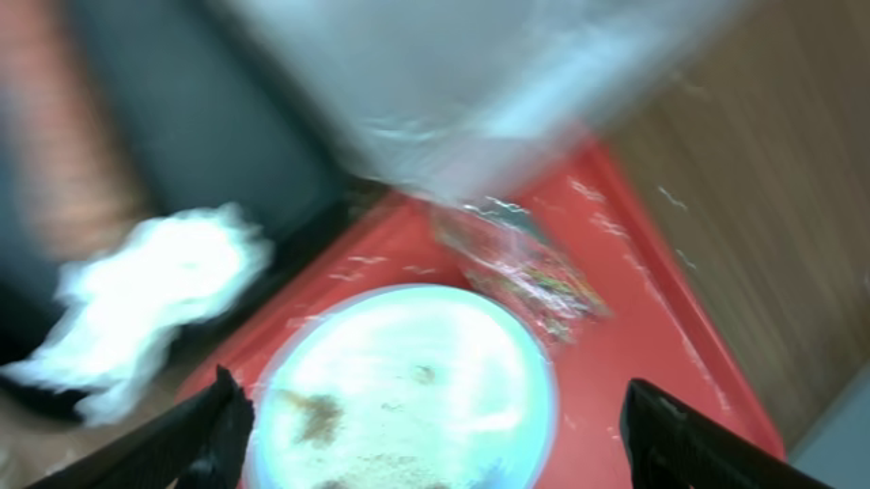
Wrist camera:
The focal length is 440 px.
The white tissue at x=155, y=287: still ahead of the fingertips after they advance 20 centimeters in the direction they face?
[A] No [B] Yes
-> A
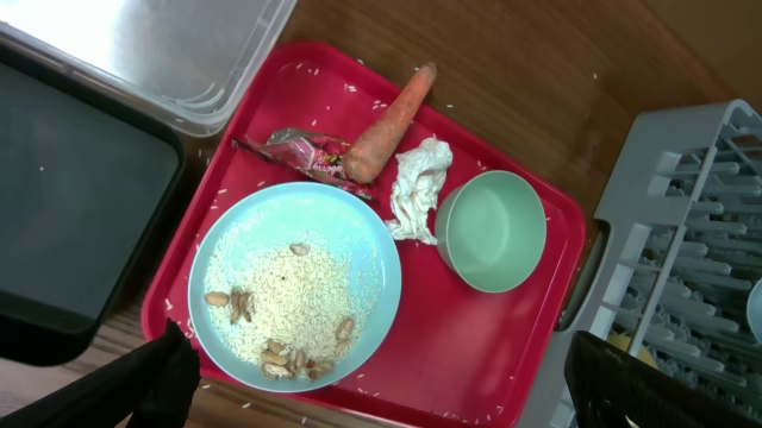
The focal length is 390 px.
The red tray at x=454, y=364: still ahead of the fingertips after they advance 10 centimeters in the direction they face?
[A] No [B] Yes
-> B
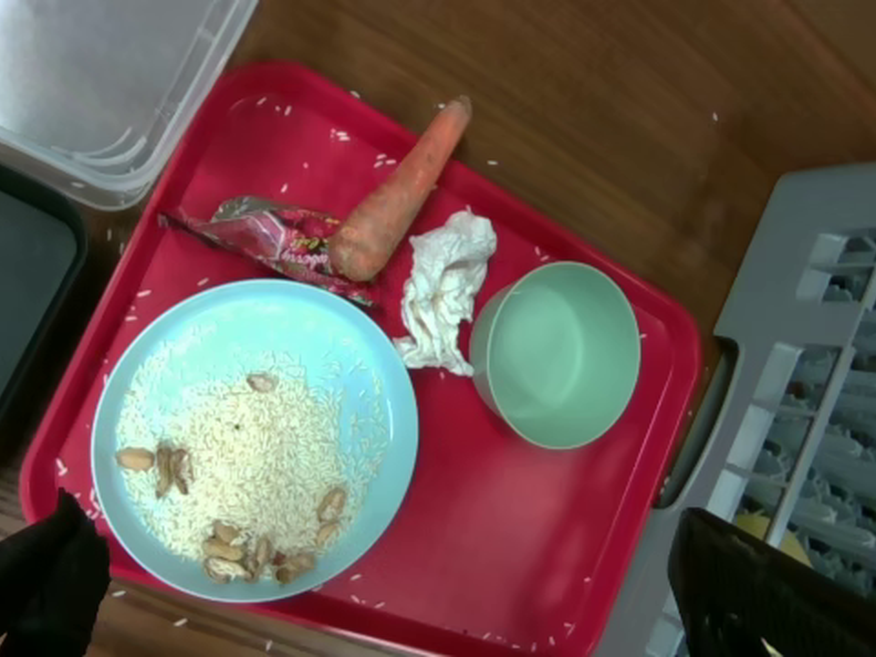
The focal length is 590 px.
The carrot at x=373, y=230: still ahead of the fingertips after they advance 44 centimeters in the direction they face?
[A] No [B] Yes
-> A
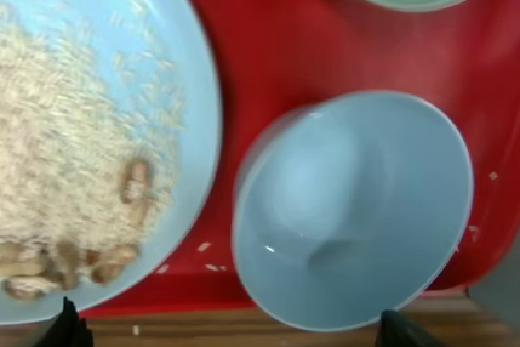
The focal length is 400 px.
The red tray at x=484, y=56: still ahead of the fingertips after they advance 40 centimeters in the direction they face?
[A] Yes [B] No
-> B
